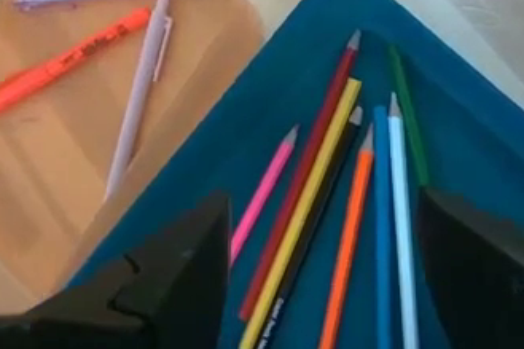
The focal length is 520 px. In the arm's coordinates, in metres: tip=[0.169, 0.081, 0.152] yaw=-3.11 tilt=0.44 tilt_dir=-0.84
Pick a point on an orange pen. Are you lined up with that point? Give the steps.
Orange pen: pixel (29, 80)
Spot straight below the gripper: (384, 144)
Gap right in the image ≈ -0.220 m
Gap up in the image ≈ 0.035 m
Image right, in the arm's axes = (cos(yaw), sin(yaw)) = (cos(-3.11), sin(-3.11)) = (-1.000, -0.032)
Image up, in the arm's axes = (-sin(yaw), cos(yaw)) = (0.032, -1.000)
Move = gap right × image right + gap up × image up = -0.220 × (-1.000, -0.032) + 0.035 × (0.032, -1.000) = (0.221, -0.028) m
Target = tip + move = (0.169, 0.081) + (0.221, -0.028) = (0.390, 0.053) m
Distance to move = √(0.221² + (-0.028)²) = 0.223 m
Lined up (within 0.02 m)? 0.223 ≥ 0.02, so no
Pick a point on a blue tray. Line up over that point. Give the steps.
Blue tray: pixel (500, 161)
Spot straight below the gripper: (384, 144)
Gap right in the image ≈ 0.057 m
Gap up in the image ≈ -0.008 m
Image right, in the arm's axes = (cos(yaw), sin(yaw)) = (cos(-3.11), sin(-3.11)) = (-1.000, -0.032)
Image up, in the arm's axes = (-sin(yaw), cos(yaw)) = (0.032, -1.000)
Move = gap right × image right + gap up × image up = 0.057 × (-1.000, -0.032) + (-0.008) × (0.032, -1.000) = (-0.057, 0.006) m
Target = tip + move = (0.169, 0.081) + (-0.057, 0.006) = (0.112, 0.087) m
Distance to move = √((-0.057)² + 0.006²) = 0.057 m
Lined up before the move (within 0.02 m)? 0.057 ≥ 0.02, so no
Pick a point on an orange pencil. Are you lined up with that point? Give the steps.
Orange pencil: pixel (359, 187)
Spot straight below the gripper: (384, 144)
Gap right in the image ≈ -0.013 m
Gap up in the image ≈ -0.022 m
Image right, in the arm's axes = (cos(yaw), sin(yaw)) = (cos(-3.11), sin(-3.11)) = (-1.000, -0.032)
Image up, in the arm's axes = (-sin(yaw), cos(yaw)) = (0.032, -1.000)
Move = gap right × image right + gap up × image up = -0.013 × (-1.000, -0.032) + (-0.022) × (0.032, -1.000) = (0.012, 0.022) m
Target = tip + move = (0.169, 0.081) + (0.012, 0.022) = (0.181, 0.103) m
Distance to move = √(0.012² + 0.022²) = 0.025 m
Lined up (within 0.02 m)? 0.025 ≥ 0.02, so no
